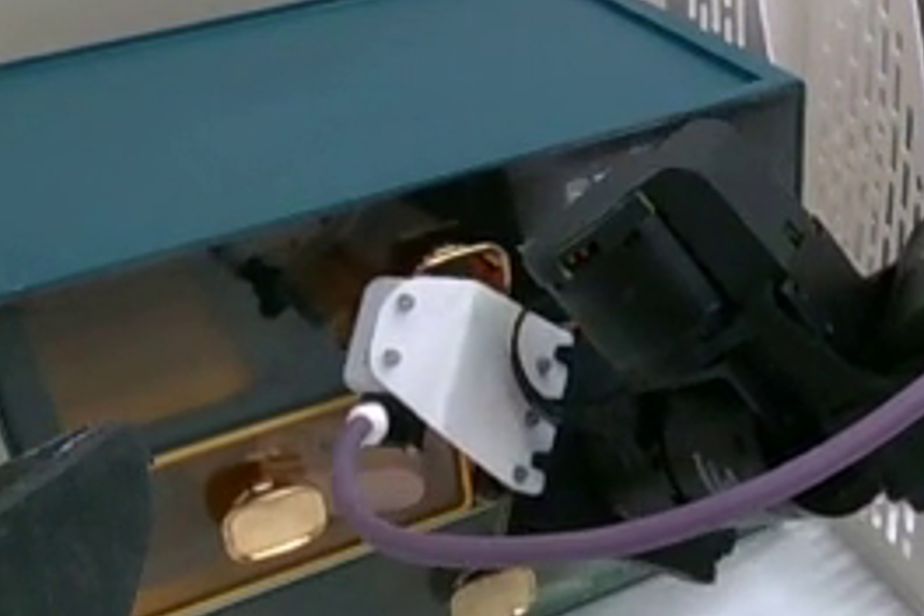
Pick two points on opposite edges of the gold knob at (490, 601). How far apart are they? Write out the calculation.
Real size: about 3.9 cm
Endpoints: (449, 610), (538, 592)
Size in the image = sqrt((538 - 449)^2 + (610 - 592)^2) = 91 px
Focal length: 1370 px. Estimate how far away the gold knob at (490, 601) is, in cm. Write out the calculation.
Depth = focal length * real size / size in the image = 1370 * 3.9 / 91 = 58.7 cm
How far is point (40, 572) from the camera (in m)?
0.124
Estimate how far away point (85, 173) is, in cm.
51.1
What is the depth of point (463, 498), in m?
0.560
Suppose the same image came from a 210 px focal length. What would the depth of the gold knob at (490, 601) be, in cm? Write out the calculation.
Depth = focal length * real size / size in the image = 210 * 3.9 / 91 = 9.0 cm
